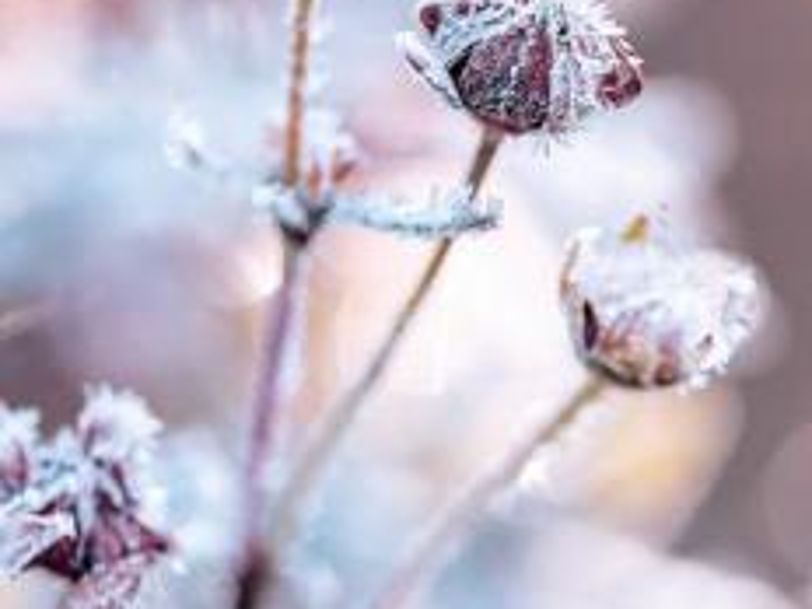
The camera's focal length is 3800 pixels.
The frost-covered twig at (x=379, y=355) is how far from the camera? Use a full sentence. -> The image puts the frost-covered twig at (x=379, y=355) at a depth of 0.159 meters.
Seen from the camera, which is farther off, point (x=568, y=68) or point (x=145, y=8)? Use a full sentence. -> Between point (x=145, y=8) and point (x=568, y=68), the one that lies farther from the camera is point (x=145, y=8).
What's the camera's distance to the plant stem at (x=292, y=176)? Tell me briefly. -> The plant stem at (x=292, y=176) sits 0.157 meters from the camera.
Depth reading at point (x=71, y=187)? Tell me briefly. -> The distance from the camera to point (x=71, y=187) is 0.199 meters.
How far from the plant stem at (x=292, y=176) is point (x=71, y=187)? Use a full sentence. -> In the real scene, point (x=71, y=187) and the plant stem at (x=292, y=176) are separated by 0.044 meters, point to point.
